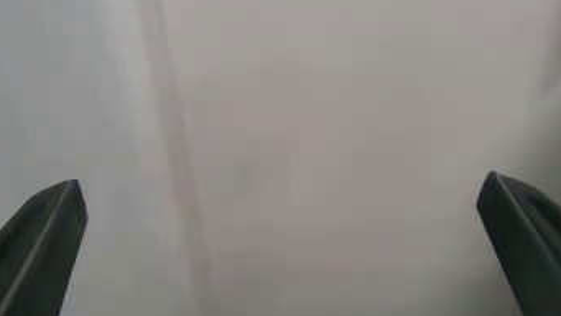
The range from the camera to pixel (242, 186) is 54.5 cm.
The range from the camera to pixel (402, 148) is 53.2 cm.
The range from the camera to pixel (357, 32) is 45.6 cm.
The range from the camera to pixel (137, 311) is 44.5 cm.
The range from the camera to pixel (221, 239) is 58.9 cm.
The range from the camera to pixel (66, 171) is 30.2 cm.
